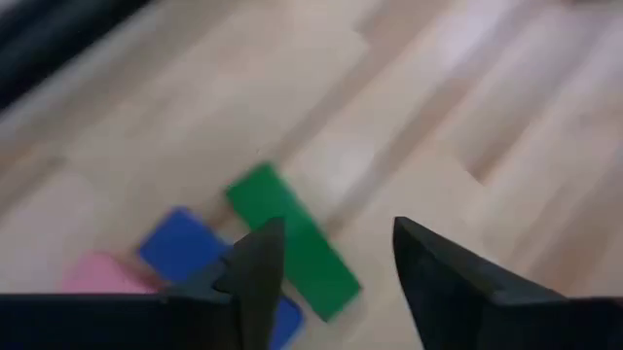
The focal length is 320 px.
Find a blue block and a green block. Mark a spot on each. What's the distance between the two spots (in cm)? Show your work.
Blue block: at (182, 247), depth: about 12.7 cm
Green block: at (263, 199), depth: about 13.6 cm
Difference in the image plane: about 3.6 cm
Depth difference = 13.6 - 12.7 = 0.9 cm
Total distance = sqrt(difference in the image plane^2 + depth difference^2) = sqrt(3.6^2 + 0.9^2) = 3.7 cm
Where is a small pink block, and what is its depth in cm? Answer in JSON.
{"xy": [98, 275], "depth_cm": 12.0}
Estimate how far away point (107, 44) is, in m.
0.136
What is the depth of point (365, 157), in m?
0.161
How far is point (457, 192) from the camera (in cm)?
17.2
